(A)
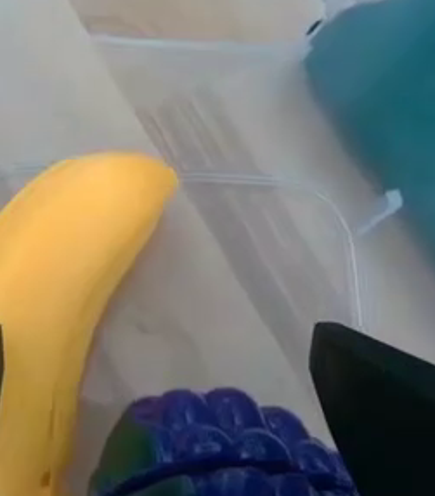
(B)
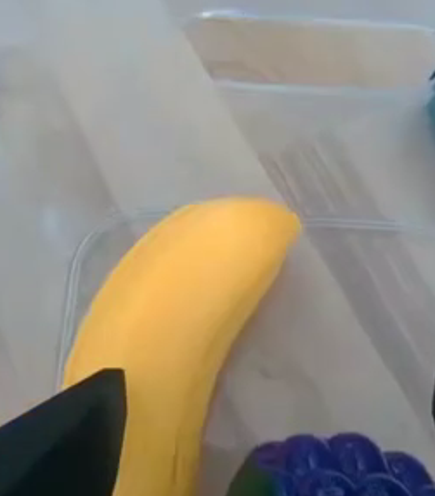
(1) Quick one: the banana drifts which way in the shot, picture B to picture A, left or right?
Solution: Left.
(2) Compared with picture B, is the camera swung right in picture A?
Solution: Yes.
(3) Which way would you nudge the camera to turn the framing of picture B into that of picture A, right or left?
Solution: Right.
